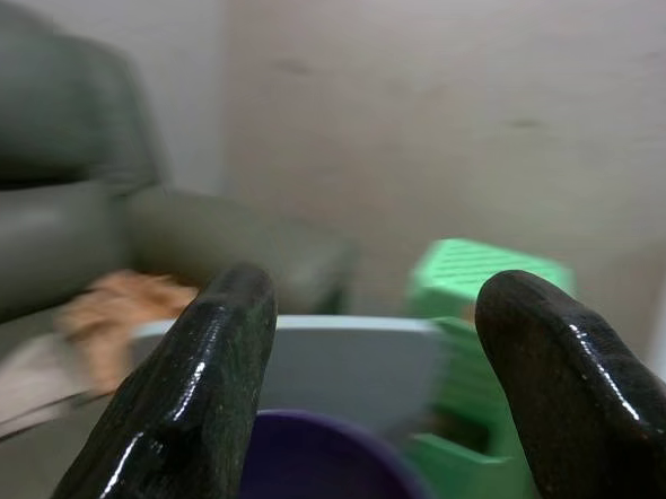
**What's the z-distance of point column 584, row 213 from the camera?
Options: 256 millimetres | 484 millimetres | 135 millimetres | 918 millimetres**
918 millimetres

**What's the z-distance of point column 633, row 29 from the camera?
Options: 391 millimetres | 3601 millimetres | 1719 millimetres | 820 millimetres**
820 millimetres

**What's the z-distance of point column 137, row 318 from the camera?
Options: 842 millimetres | 1692 millimetres**
842 millimetres

**What's the z-distance of point column 106, row 311 from the camera?
Options: 1412 millimetres | 3955 millimetres | 2363 millimetres | 843 millimetres**
843 millimetres

**What's the z-distance of point column 200, row 317 from the camera?
Options: 73 millimetres | 46 millimetres**
73 millimetres

**What's the z-distance of point column 420, row 282 from the camera?
Options: 3286 millimetres | 1638 millimetres | 816 millimetres**
816 millimetres

